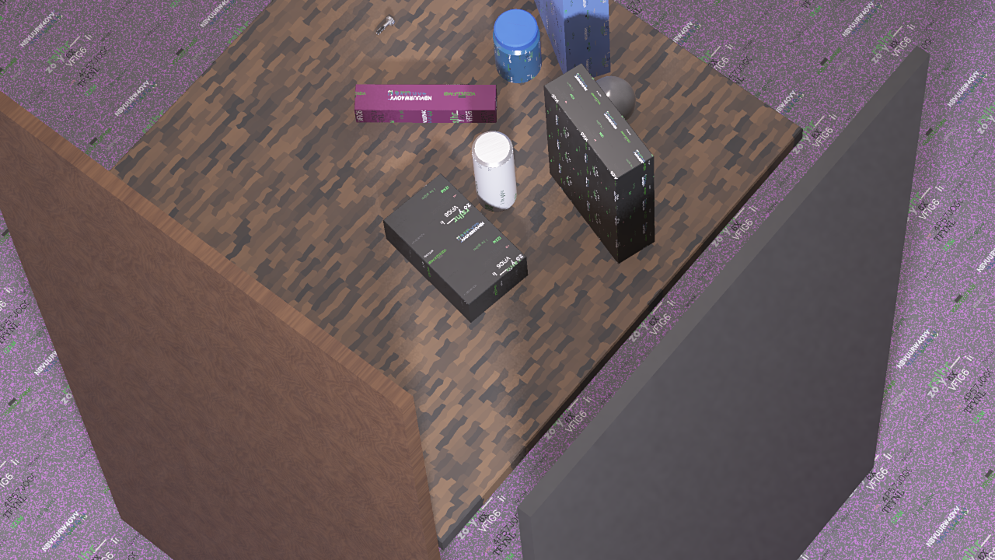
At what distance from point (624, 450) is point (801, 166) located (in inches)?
61.76

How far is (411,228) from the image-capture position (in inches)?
174.64

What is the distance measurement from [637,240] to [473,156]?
0.795 feet

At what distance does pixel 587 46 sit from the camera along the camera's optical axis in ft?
14.773

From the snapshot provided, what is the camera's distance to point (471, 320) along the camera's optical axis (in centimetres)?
443.0

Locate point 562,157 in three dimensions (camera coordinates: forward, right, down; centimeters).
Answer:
(441.9, 8.4, -15.8)

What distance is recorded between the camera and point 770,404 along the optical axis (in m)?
4.538

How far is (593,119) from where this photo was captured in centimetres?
428.4

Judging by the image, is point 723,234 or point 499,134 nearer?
point 499,134

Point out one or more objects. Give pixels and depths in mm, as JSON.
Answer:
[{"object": "box", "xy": [425, 103], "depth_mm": 4538}]

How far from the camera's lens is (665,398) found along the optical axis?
409.4 centimetres

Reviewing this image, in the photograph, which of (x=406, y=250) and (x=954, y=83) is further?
(x=954, y=83)

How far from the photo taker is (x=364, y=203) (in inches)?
177.86

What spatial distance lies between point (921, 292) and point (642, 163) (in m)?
1.307

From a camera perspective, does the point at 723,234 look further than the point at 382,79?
Yes

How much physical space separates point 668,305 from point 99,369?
3.712 feet

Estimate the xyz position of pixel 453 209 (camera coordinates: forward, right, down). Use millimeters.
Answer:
(4445, -57, -91)

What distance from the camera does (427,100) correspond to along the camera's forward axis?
453.9 cm
